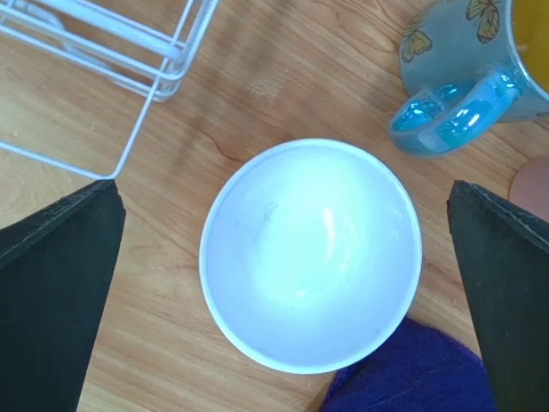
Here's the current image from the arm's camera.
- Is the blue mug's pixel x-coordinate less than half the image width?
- No.
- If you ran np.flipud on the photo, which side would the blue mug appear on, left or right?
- Right.
